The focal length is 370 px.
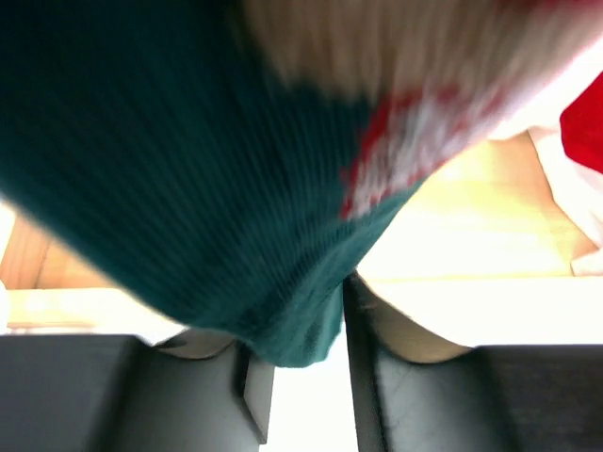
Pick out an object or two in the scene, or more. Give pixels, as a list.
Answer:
- dark teal knit sock (188, 188)

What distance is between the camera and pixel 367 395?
0.07m

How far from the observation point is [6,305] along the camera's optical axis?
192mm

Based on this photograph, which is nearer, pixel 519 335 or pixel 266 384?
pixel 266 384

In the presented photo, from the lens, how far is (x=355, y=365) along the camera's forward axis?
82mm

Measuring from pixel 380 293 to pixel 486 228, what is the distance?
156 mm

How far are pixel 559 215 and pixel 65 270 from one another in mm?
459

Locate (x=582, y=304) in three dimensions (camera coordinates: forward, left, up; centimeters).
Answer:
(29.8, -22.6, -6.4)

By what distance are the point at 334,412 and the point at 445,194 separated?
228 mm

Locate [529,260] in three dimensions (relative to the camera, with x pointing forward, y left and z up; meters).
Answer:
(0.341, -0.208, -0.032)

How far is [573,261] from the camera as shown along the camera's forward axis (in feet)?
1.12

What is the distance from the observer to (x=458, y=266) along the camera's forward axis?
1.088ft

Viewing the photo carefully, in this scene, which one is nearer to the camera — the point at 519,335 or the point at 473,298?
the point at 473,298

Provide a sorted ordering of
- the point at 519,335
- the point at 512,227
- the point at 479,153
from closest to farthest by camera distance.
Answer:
the point at 519,335 → the point at 512,227 → the point at 479,153

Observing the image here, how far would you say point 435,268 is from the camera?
0.33m

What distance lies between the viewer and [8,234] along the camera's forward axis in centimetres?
26.1

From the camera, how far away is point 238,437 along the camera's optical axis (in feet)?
0.24

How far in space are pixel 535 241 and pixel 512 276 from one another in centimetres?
4.9
